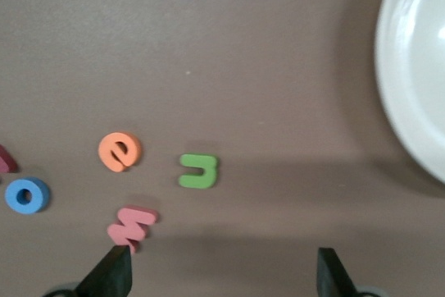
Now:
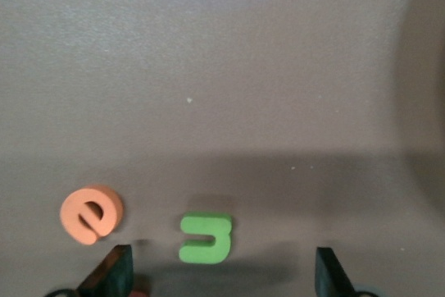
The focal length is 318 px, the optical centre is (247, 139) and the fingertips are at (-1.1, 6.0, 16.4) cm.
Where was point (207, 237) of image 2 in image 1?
[199, 169]
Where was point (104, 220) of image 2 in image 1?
[128, 155]
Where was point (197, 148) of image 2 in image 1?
[193, 107]
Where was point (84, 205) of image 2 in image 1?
[114, 144]
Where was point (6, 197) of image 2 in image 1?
[61, 137]
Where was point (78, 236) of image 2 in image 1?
[110, 166]
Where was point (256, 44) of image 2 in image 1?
[236, 34]
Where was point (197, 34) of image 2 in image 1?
[194, 25]
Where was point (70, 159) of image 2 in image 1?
[105, 112]
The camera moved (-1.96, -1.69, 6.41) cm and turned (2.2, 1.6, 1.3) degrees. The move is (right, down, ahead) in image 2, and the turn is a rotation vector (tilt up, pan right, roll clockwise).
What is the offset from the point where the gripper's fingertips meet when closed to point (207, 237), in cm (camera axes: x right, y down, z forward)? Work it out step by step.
Match in image 1: (199, 169)
Lens distortion: small
Corrected for the turn = (199, 169) rotated by (-2.2, -1.6, -1.3) degrees = (190, 183)
Shift in y = 183 - 237 = -54 px
Pixels from centre = 183 - 139 = 44 px
Depth = (focal length * move down - pixels from centre * move ahead) / shift = (318 * (-1.69) - 44 * 6.41) / (-54) = (-537.42 - 282.04) / (-54) = -819.46 / (-54) = 15.2 cm
Right of the camera = (x - centre x) * depth / focal length = (207 - 247) * 15.2 / 318 = -1.9 cm
Down from the camera = (y - centre y) * depth / focal length = (237 - 139) * 15.2 / 318 = 4.7 cm
Offset = (right, down, depth) - fingertips = (-1.9, 4.7, 15.2) - (-1.1, 6.0, 16.4) = (-0.8, -1.3, -1.2) cm
If I closed now, would that point be between the fingertips? maybe
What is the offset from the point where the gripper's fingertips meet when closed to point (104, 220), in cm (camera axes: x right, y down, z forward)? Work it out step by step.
Match in image 1: (128, 155)
Lens distortion: small
Corrected for the turn = (128, 155) rotated by (-2.2, -1.6, -1.3) degrees = (118, 170)
Shift in y = 170 - 220 = -50 px
Pixels from centre = 170 - 139 = 31 px
Depth = (focal length * move down - pixels from centre * move ahead) / shift = (318 * (-1.69) - 31 * 6.41) / (-50) = (-537.42 - 198.71) / (-50) = -736.13 / (-50) = 14.7 cm
Right of the camera = (x - centre x) * depth / focal length = (104 - 247) * 14.7 / 318 = -6.6 cm
Down from the camera = (y - centre y) * depth / focal length = (220 - 139) * 14.7 / 318 = 3.7 cm
Offset = (right, down, depth) - fingertips = (-6.6, 3.7, 14.7) - (-1.1, 6.0, 16.4) = (-5.5, -2.3, -1.7) cm
If I closed now, would that point be between the fingertips? no
